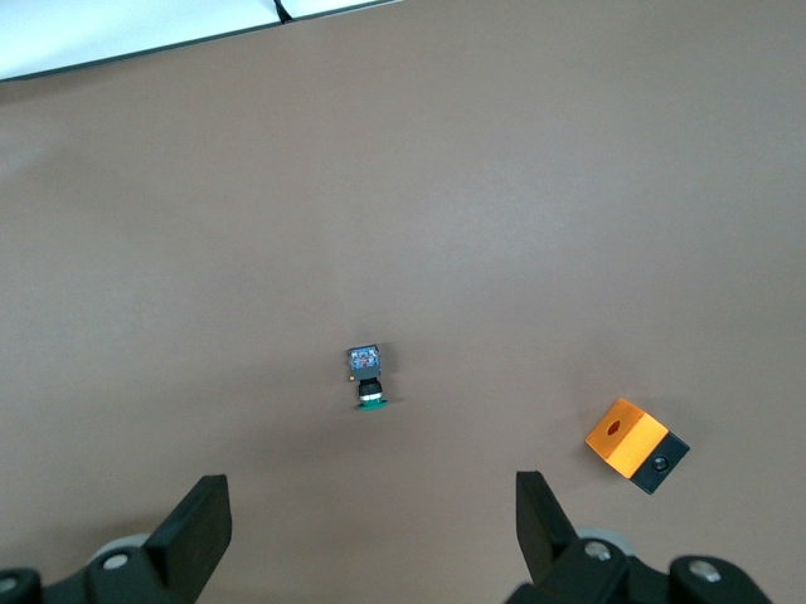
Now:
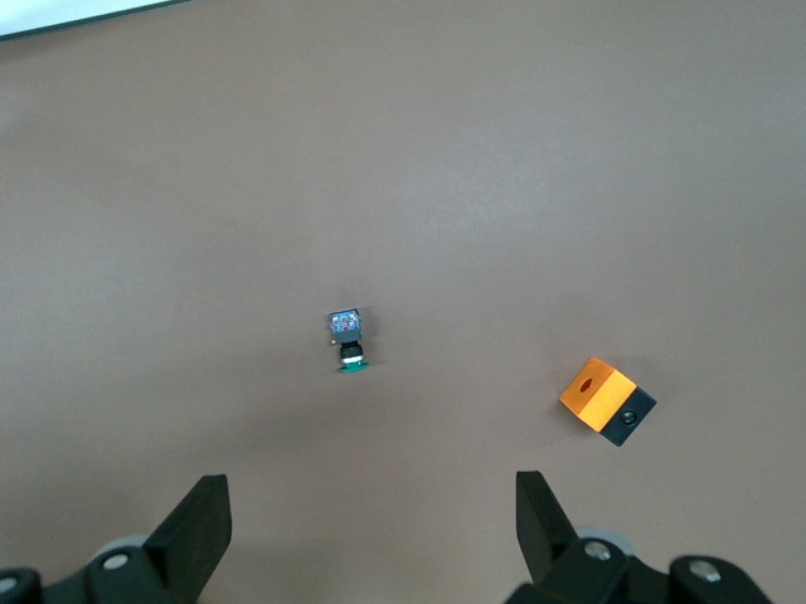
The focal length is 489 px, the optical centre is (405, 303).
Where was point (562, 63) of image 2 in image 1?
[587, 100]
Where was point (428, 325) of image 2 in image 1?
[449, 362]
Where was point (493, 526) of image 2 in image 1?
[515, 575]
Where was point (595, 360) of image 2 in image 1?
[622, 401]
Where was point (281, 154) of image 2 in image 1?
[303, 187]
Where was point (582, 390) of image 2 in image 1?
[610, 433]
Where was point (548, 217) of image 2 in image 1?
[573, 253]
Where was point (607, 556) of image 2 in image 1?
on the gripper
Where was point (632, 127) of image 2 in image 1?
[659, 163]
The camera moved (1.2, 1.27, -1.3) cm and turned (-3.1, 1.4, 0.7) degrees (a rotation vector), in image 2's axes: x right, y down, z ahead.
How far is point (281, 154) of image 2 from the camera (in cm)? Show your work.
In image 1: (303, 187)
Lens distortion: small
With the camera's turn undone = (303, 187) rotated by (3.1, -1.4, -0.7) degrees = (287, 159)
Shift in x = 287 − 281 = 6 px, too small to triangulate
Depth by eye ≈ 61.8 cm
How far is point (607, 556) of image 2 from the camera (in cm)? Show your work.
In image 1: it moves with the camera, so can't triangulate
Depth by eye ≈ 10.1 cm
